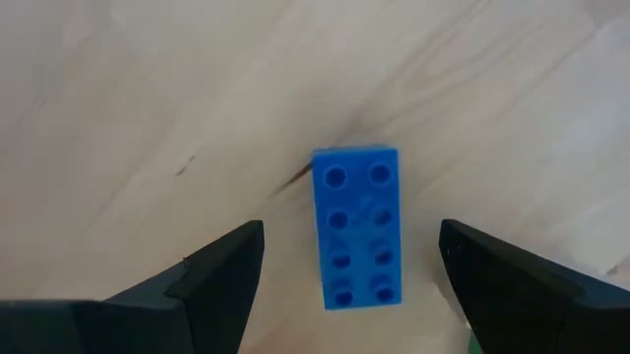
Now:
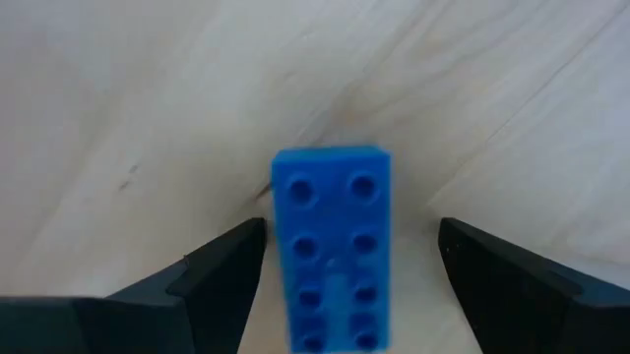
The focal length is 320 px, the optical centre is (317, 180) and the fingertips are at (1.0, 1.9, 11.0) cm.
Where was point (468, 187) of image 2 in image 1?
[454, 183]
